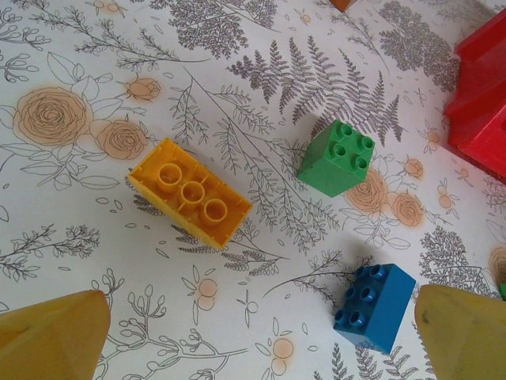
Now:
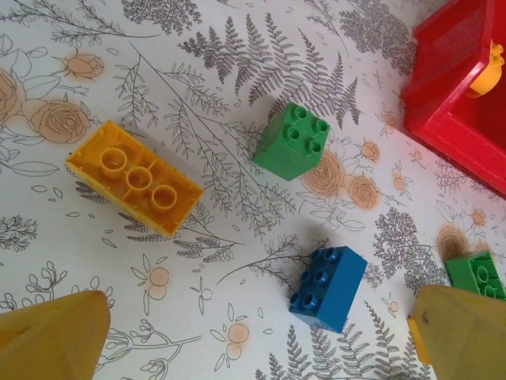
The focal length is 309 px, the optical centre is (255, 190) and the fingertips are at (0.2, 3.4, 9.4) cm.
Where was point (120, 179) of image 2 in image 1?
[174, 193]
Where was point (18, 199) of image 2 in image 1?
[84, 209]
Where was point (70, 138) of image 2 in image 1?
[130, 155]
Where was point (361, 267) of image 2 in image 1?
[409, 286]
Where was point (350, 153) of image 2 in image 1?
[393, 170]
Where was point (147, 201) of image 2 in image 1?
[198, 214]
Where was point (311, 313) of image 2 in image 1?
[357, 331]
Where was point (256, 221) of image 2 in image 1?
[300, 236]
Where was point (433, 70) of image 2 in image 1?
[479, 86]
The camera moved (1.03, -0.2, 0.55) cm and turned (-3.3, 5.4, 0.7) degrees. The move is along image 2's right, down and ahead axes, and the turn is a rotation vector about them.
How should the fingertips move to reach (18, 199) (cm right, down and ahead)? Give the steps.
In image 1: (84, 209)
Lens distortion: small
Corrected for the turn = (84, 209) rotated by (3.3, -5.4, -0.7) degrees = (44, 194)
Disparity in x = 44 - 18 = 26 px
Pixels from centre = 44 - 255 = -211 px
Depth = (focal length × move right - pixels from centre × move ahead) / disparity = (309 × 1.03 - (-211) × 0.55) / 26 = (318.27 - (-116.05)) / 26 = 434.32 / 26 = 16.7 cm
Right of the camera ≈ -13.0 cm
Down from the camera ≈ 0.5 cm
Offset = (right, down, depth) - fingertips = (-13.0, 0.5, 16.7) - (0.2, 3.4, 9.4) = (-13.2, -2.9, 7.3) cm
Between the fingers? no
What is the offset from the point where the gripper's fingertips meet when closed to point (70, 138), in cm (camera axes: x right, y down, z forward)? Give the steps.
In image 1: (130, 155)
Lens distortion: small
Corrected for the turn = (130, 155) rotated by (3.3, -5.4, -0.7) degrees = (93, 137)
Disparity in x = 93 - 70 = 23 px
Pixels from centre = 93 - 255 = -162 px
Depth = (focal length × move right - pixels from centre × move ahead) / disparity = (309 × 1.03 - (-162) × 0.55) / 23 = (318.27 - (-89.1)) / 23 = 407.37 / 23 = 17.7 cm
Right of the camera = (x - centre x) × depth / focal length = (70 - 255) × 17.7 / 309 = -10.6 cm
Down from the camera = (y - centre y) × depth / focal length = (138 - 190) × 17.7 / 309 = -3.0 cm
Offset = (right, down, depth) - fingertips = (-10.6, -3.0, 17.7) - (0.2, 3.4, 9.4) = (-10.8, -6.4, 8.3) cm
Between the fingers? no
